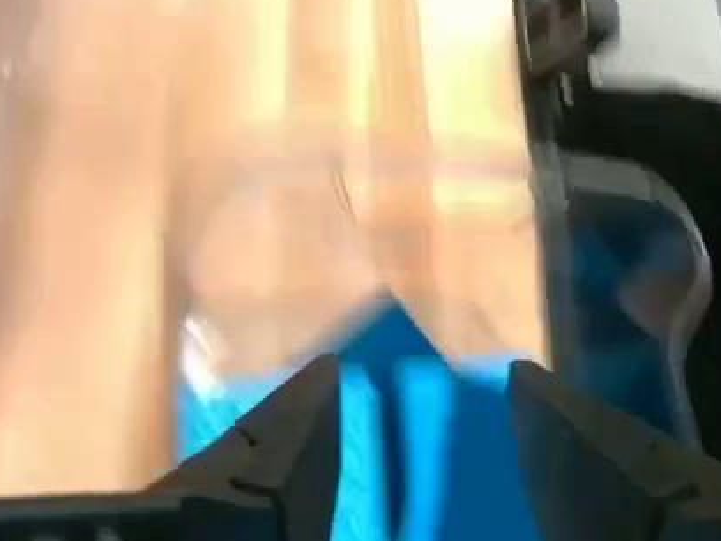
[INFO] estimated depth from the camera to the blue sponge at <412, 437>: 0.24 m
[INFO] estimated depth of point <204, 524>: 0.04 m
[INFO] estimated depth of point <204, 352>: 0.25 m
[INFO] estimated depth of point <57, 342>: 0.23 m
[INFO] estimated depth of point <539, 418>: 0.09 m
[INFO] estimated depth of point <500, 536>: 0.24 m
